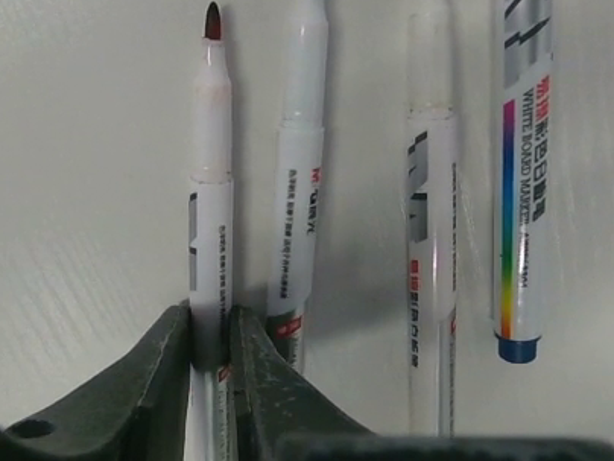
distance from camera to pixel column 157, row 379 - 0.094 m
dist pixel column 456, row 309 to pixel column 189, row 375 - 0.067 m
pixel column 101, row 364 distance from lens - 0.150 m
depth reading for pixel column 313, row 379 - 0.156 m
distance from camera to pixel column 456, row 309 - 0.151 m
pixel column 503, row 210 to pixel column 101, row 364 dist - 0.106 m
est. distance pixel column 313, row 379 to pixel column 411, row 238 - 0.046 m
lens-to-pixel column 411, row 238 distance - 0.139 m
